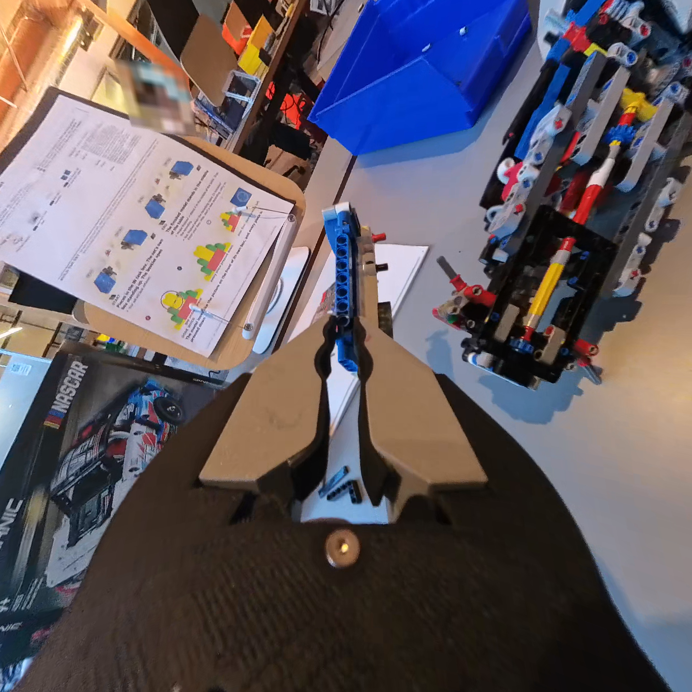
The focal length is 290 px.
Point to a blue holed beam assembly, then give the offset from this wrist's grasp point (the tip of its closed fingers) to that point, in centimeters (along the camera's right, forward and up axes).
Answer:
(343, 270), offset (-0.1, -0.4, 2.4)

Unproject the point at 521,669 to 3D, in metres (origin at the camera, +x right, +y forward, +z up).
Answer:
(0.023, 0.038, -0.043)

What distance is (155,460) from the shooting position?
0.224ft

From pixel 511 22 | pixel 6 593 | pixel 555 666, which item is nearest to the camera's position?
pixel 555 666

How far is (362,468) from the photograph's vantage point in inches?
3.06

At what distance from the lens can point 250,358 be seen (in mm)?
579

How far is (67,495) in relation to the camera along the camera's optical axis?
1.365 feet

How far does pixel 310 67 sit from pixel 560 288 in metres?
4.210

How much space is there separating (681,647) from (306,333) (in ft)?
0.727

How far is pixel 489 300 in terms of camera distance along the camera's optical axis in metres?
0.168

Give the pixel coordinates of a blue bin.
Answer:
(411, 78)

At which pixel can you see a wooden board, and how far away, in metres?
(232, 349), 0.446 metres

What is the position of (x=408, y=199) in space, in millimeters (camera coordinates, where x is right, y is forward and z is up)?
(84, 389, 196)

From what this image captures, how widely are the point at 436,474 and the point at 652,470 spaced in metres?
0.176

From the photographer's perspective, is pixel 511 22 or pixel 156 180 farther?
pixel 156 180

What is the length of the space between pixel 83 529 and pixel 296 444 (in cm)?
58.5

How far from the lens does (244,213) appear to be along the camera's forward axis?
1.535 feet

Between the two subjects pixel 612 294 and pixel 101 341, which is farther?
pixel 101 341

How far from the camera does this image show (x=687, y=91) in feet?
0.546

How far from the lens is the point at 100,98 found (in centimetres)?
491.2
